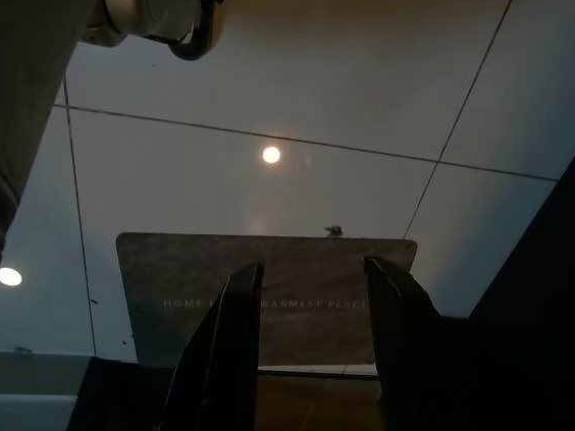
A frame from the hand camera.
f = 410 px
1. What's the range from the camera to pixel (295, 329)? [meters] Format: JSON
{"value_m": 0.910}
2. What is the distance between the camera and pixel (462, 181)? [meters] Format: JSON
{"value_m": 0.725}
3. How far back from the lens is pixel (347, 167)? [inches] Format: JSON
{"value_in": 27.0}
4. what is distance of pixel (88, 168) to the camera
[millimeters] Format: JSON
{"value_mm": 660}
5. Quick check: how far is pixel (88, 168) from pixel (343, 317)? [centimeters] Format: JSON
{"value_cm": 58.9}
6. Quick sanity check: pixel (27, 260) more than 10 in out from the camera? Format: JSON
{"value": true}
